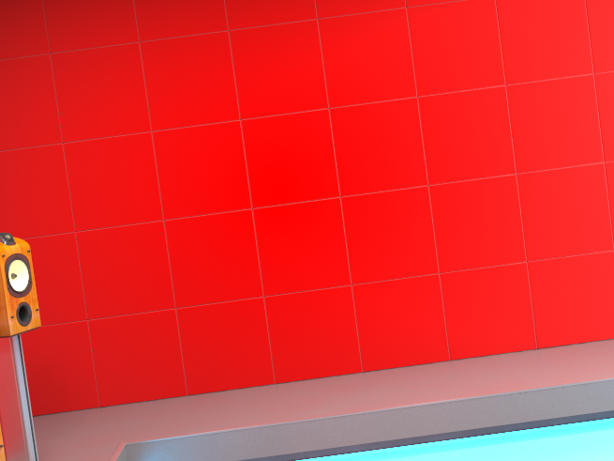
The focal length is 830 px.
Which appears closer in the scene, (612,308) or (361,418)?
(361,418)

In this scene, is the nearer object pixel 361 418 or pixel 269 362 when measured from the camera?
pixel 361 418

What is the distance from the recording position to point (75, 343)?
4.66 m

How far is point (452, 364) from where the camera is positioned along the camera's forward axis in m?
4.64

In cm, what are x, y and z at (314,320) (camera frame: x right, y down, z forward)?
(4, 51, 470)

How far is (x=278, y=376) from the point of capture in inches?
185

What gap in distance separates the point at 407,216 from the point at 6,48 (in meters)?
2.42

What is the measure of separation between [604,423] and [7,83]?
3.61m

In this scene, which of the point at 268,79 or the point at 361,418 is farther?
the point at 268,79

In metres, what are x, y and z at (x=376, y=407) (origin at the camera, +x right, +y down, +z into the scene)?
(0.33, 0.84, 3.96)

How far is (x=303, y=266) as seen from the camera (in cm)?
468

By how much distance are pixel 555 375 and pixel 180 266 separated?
2070mm

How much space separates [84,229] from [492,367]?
7.73 feet

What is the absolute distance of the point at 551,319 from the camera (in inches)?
187

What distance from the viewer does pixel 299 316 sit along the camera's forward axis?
4698 millimetres

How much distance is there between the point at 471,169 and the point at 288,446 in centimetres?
186

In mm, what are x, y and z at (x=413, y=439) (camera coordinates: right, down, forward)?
(529, 1035, 4141)

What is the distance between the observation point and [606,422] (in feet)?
13.5

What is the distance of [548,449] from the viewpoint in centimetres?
384

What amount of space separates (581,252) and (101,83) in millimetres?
2857

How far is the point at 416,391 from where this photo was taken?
4.16 meters
